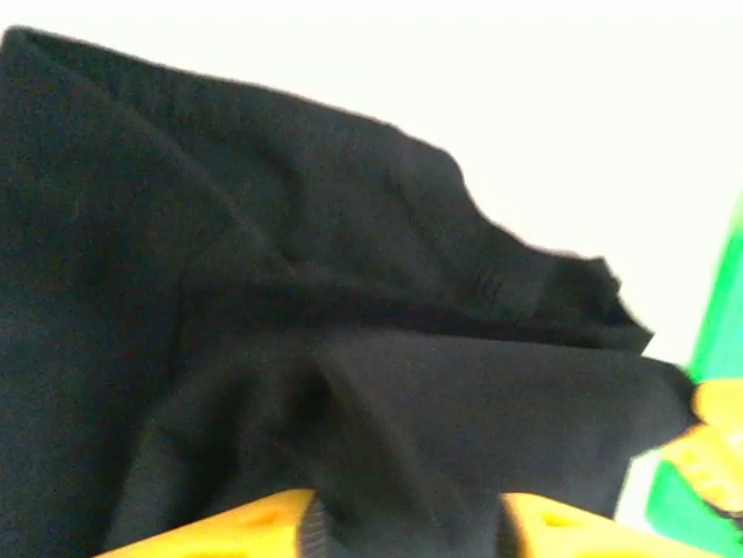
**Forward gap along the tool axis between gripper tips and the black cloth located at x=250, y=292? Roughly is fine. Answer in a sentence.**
The remaining forward travel before the fingers are even with the black cloth located at x=250, y=292 is 2 in.

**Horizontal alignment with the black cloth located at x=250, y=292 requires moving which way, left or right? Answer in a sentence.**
The side of the gripper that the black cloth located at x=250, y=292 is on is the left.

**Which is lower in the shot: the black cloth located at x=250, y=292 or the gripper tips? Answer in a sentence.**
In the shot, the gripper tips appear lower than the black cloth located at x=250, y=292.

